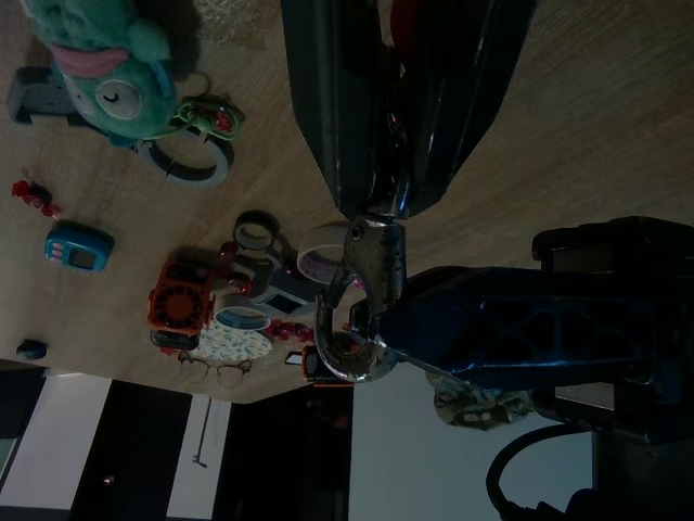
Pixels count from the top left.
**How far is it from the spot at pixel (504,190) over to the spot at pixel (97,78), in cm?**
31.5

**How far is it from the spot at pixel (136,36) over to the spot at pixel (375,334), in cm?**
22.1

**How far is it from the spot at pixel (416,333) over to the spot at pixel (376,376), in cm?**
1.3

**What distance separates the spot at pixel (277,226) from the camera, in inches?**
17.1

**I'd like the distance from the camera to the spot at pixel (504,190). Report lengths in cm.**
38.2

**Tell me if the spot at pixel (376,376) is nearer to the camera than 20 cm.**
Yes.

